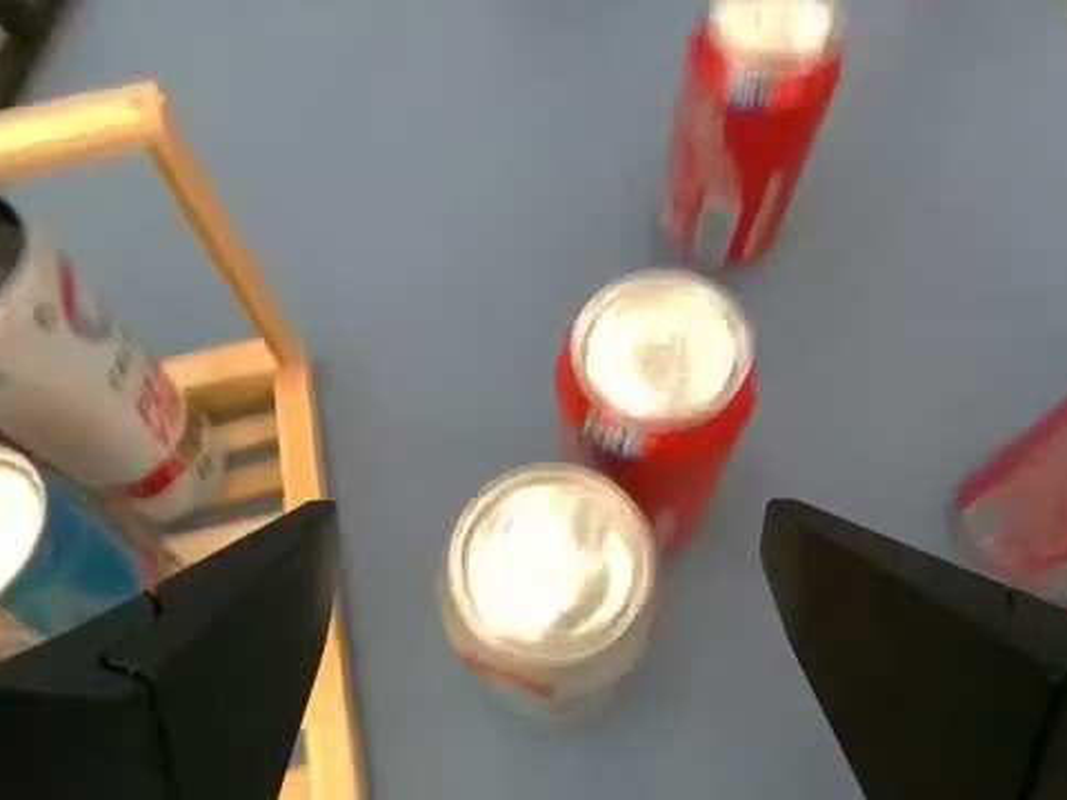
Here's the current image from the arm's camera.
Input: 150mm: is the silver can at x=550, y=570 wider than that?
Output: nope
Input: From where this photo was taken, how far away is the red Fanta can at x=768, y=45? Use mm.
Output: about 294mm
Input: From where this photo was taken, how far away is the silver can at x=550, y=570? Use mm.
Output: about 212mm
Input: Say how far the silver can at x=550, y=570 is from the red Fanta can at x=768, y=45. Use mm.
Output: about 235mm
